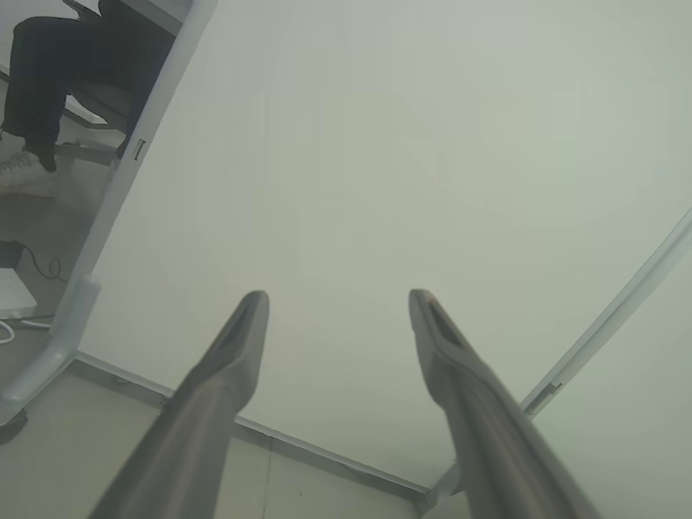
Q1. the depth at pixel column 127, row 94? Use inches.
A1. That's 49.9 inches.

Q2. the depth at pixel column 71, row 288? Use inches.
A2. That's 24.8 inches.

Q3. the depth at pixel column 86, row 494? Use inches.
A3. That's 20.7 inches.

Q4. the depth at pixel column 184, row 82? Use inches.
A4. That's 21.4 inches.

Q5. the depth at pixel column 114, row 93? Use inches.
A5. That's 49.1 inches.

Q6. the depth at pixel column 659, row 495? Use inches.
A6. That's 39.9 inches.

